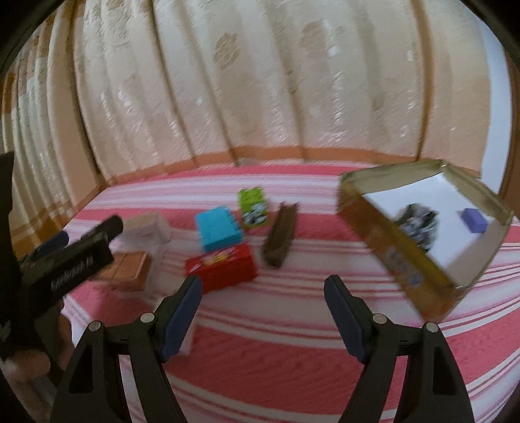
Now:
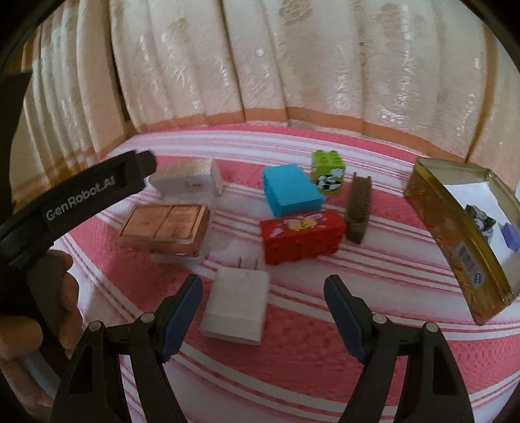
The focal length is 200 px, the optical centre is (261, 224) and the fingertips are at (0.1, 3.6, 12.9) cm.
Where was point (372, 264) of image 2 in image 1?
[292, 284]
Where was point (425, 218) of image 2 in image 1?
[358, 230]
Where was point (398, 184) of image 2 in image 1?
[332, 203]
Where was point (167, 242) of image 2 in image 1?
[121, 281]
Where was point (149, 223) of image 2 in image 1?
[110, 268]
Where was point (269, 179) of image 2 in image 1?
[199, 222]
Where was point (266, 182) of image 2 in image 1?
[198, 225]
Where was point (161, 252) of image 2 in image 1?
[118, 289]
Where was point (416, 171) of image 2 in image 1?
[341, 186]
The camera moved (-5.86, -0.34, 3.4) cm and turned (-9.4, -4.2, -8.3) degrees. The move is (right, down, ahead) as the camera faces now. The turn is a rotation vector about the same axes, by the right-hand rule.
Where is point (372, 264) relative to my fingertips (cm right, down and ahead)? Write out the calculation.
In image 1: (292, 284)
Lens distortion: too large to triangulate
Estimated depth ~ 14.7 cm
Right of the camera ~ 9.2 cm
Down from the camera ~ 3.4 cm
Offset = (right, down, depth) - fingertips = (9.2, 3.4, 14.7) - (0.1, 3.6, 12.9) = (9.1, -0.2, 1.8) cm
Would the fingertips close on that exact spot? no
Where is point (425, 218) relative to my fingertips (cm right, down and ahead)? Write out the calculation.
In image 1: (358, 230)
Lens distortion: too large to triangulate
Estimated depth ~ 16.8 cm
Right of the camera ~ 18.3 cm
Down from the camera ~ -0.7 cm
Offset = (right, down, depth) - fingertips = (18.3, -0.7, 16.8) - (0.1, 3.6, 12.9) = (18.2, -4.3, 3.9) cm
Would the fingertips close on that exact spot? no
